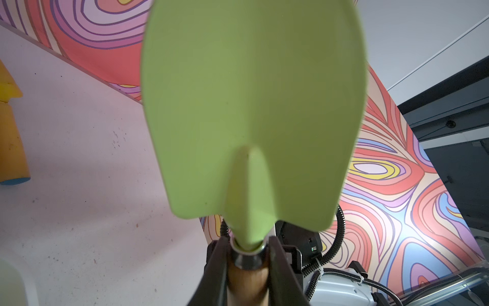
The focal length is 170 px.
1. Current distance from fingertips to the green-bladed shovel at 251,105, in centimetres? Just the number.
7.6
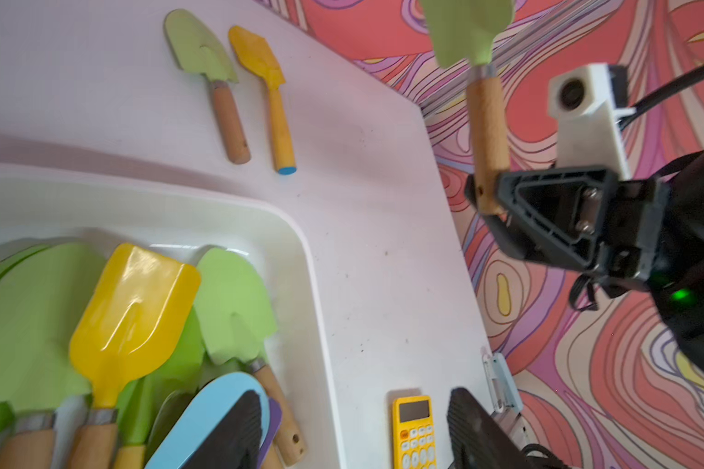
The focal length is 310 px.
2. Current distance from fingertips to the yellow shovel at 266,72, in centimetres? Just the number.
40.5
